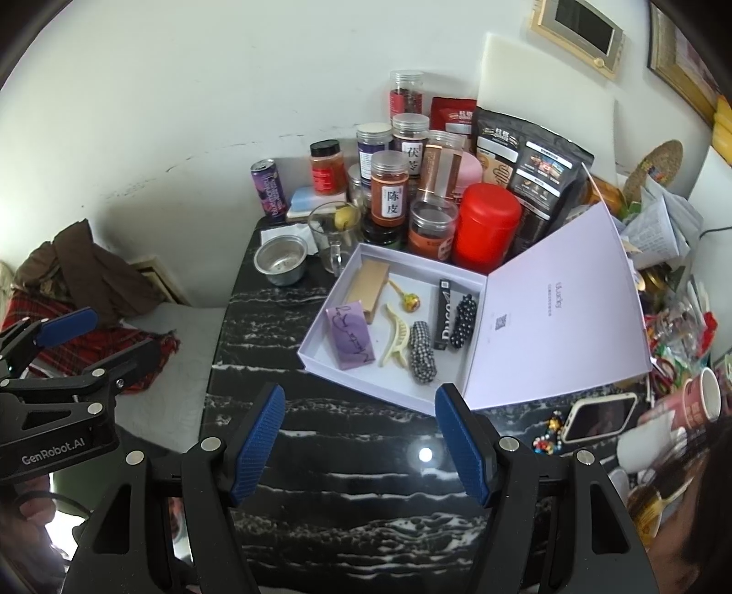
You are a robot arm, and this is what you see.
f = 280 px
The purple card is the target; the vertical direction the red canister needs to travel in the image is down.
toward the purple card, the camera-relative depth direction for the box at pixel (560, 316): farther
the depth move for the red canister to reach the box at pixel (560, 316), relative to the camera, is closer
